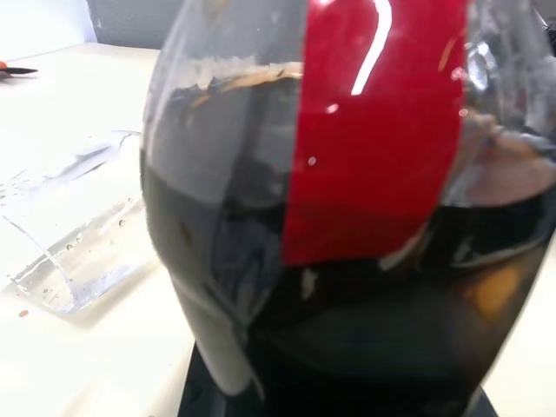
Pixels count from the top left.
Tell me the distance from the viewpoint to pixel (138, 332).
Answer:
About 16.5 centimeters
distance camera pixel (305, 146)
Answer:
About 11.4 centimeters
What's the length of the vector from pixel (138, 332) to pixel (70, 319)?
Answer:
About 3.6 centimeters
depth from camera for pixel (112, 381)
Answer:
About 14.5 centimeters
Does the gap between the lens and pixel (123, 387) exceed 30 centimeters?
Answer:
No
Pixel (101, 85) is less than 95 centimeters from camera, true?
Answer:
Yes
